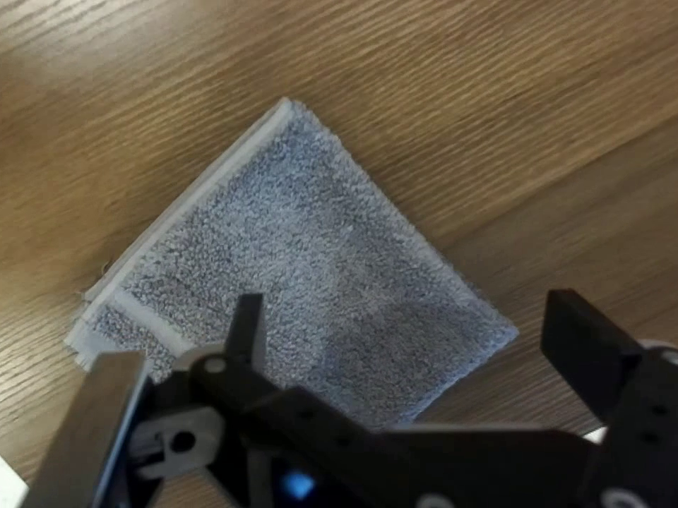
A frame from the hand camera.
Q: distance camera the spot at [474, 416]
A: 30.2 cm.
Q: From this vantage point, how far off is the spot at [25, 422]?
A: 28.2 cm.
Q: Is the camera closer to the spot at [443, 395] than to the spot at [97, 220]? Answer yes or no.
A: No.
